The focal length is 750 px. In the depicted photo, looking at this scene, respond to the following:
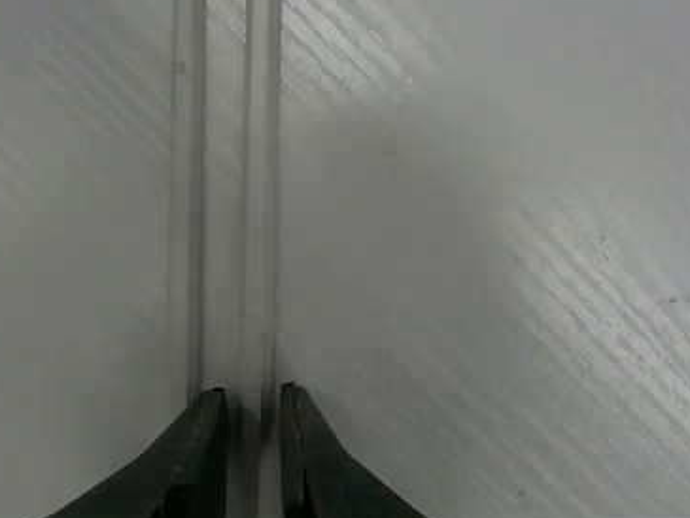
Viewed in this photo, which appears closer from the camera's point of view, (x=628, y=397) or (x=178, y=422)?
(x=178, y=422)

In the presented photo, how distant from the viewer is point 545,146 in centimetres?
14.2

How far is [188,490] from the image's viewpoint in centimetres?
8.9

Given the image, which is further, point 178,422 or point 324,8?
point 324,8

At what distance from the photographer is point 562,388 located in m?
0.149

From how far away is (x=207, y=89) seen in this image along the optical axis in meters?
0.140

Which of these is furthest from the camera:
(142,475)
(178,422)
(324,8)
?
(324,8)

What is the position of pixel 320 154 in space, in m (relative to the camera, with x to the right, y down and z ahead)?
(-0.005, -0.020, 0.142)

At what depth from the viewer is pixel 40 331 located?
147mm

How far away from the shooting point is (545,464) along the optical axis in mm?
152

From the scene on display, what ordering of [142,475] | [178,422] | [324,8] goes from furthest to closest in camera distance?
1. [324,8]
2. [178,422]
3. [142,475]

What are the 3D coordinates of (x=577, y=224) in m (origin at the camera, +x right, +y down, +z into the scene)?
(0.043, -0.006, 0.144)

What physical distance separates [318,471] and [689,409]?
88 mm

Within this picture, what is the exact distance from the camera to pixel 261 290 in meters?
0.146

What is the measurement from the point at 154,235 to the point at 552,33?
8.2cm

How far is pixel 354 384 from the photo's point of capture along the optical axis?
0.149 m

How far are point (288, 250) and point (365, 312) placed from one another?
0.76 inches

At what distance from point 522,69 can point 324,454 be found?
80 mm

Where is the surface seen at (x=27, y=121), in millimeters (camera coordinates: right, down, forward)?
(-61, -27, 141)

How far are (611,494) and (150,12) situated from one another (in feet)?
0.427

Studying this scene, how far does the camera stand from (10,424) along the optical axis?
151 mm

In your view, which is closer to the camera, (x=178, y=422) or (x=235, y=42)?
(x=178, y=422)

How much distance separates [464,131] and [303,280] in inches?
1.61
